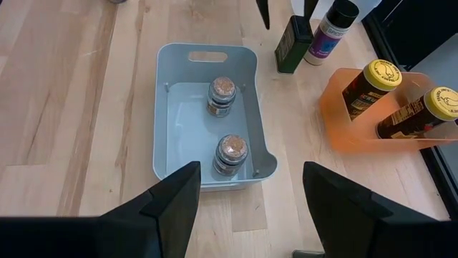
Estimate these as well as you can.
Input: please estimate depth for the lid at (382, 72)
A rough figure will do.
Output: 0.31 meters
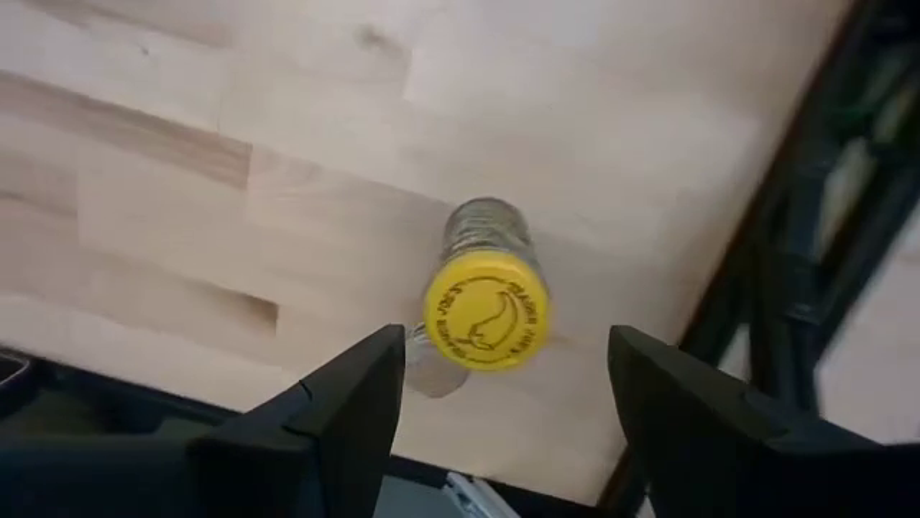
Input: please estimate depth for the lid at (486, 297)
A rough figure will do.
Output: 0.17 meters
